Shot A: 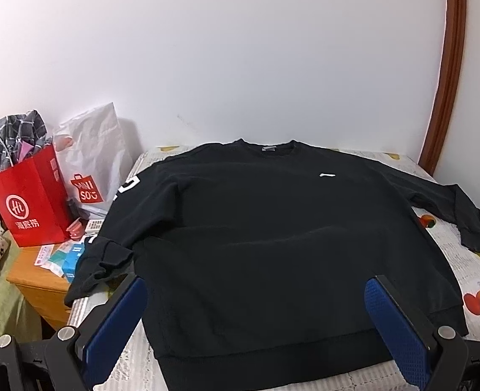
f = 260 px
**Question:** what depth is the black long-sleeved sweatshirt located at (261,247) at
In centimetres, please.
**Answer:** 41.2 cm.

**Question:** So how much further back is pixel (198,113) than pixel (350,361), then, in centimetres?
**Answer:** 46.2 cm.

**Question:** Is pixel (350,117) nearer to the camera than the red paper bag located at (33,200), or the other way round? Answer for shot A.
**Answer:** The red paper bag located at (33,200).

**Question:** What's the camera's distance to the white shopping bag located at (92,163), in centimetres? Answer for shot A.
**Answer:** 61.4 cm.

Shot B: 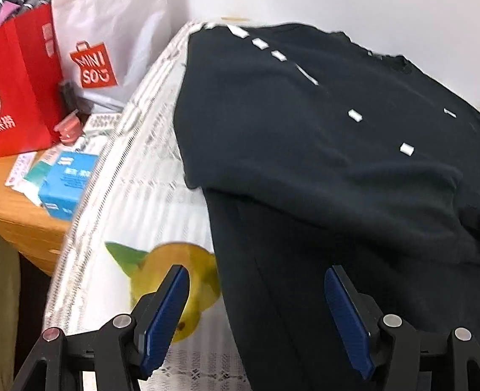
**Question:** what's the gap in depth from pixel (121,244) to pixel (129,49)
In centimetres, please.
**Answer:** 22.4 cm.

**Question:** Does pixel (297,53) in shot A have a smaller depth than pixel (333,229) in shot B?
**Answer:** No.

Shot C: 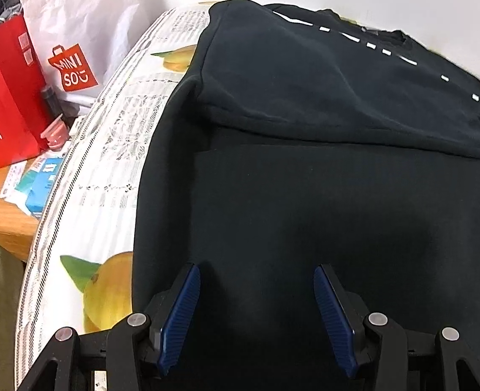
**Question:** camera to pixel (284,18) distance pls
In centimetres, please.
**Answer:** 27.9 cm.

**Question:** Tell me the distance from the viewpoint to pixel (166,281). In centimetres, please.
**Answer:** 11.5 cm.

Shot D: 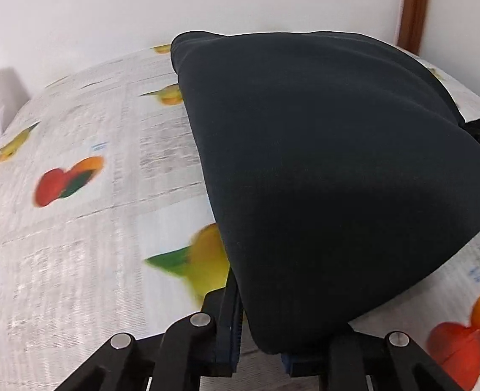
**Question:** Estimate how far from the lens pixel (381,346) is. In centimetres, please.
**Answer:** 6.1 cm.

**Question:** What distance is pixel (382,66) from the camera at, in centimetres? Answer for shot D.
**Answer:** 17.1 cm.

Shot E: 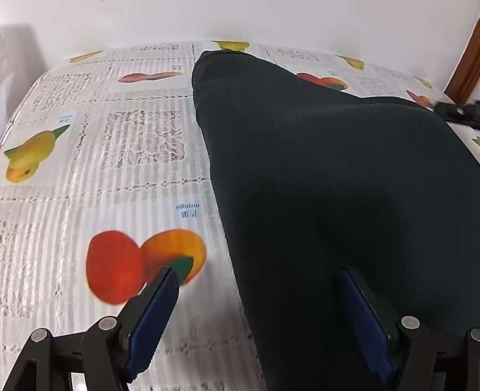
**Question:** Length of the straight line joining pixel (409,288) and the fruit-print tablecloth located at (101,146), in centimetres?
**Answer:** 25.7 cm.

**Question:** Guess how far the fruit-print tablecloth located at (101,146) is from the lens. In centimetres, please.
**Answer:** 20.8 cm.

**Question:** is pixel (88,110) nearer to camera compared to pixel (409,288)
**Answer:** No.

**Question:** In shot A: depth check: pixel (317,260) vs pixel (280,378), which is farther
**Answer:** Pixel (317,260).

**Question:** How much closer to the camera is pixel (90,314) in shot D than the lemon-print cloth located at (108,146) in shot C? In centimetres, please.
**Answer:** 5.5 cm.

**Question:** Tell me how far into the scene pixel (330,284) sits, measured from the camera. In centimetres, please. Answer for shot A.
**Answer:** 34.5 cm.

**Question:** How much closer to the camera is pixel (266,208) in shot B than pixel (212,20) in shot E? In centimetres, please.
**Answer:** 19.2 cm.

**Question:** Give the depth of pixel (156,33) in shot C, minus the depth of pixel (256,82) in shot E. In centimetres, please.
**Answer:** 8.0 cm.

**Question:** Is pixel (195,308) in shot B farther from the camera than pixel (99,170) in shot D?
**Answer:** No.

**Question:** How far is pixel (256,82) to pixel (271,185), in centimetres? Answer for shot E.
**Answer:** 11.9 cm.

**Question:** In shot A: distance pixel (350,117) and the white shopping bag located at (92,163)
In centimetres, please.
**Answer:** 76.4 cm.

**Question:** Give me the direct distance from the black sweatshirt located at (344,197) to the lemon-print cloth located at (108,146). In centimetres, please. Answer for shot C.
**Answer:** 17.1 cm.

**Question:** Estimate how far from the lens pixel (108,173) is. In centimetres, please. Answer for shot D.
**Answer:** 20.4 cm.

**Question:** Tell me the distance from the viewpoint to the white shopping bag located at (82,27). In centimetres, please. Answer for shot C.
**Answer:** 28.8 cm.

